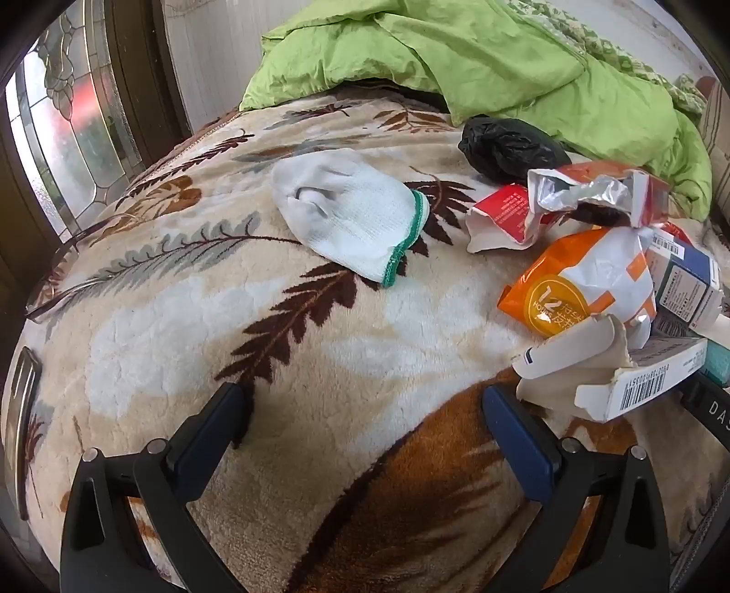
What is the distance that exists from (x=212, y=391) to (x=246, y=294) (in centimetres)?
5.7

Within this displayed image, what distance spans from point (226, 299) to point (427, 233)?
0.417 ft

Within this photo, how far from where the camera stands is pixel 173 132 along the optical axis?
25.19 inches

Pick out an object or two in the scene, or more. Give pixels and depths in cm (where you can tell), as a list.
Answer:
- orange-and-white pouch [580, 288]
- torn red box [502, 219]: 15.3 cm
- torn white carton [616, 388]
- foil wrapper [580, 192]
- black plastic bag [511, 146]: 17.1 cm
- leaf-patterned blanket [320, 347]: 12.1 cm

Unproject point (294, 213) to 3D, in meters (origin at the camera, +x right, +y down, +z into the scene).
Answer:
(-0.040, -0.052, 0.152)

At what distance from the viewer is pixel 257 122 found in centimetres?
39.7

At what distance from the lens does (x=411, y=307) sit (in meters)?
0.134

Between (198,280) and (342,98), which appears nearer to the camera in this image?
(198,280)

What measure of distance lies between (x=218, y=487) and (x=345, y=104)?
516mm

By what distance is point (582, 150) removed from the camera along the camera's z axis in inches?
12.67

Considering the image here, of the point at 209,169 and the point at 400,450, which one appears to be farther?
the point at 209,169

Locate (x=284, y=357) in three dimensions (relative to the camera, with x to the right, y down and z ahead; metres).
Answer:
(-0.035, 0.023, 0.118)

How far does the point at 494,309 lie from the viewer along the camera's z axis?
0.133 meters

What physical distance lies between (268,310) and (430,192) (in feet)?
0.499

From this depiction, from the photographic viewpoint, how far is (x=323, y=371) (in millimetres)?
113

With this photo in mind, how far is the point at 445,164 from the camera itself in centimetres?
23.6

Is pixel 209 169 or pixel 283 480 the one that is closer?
pixel 283 480

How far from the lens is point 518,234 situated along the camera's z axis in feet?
0.461
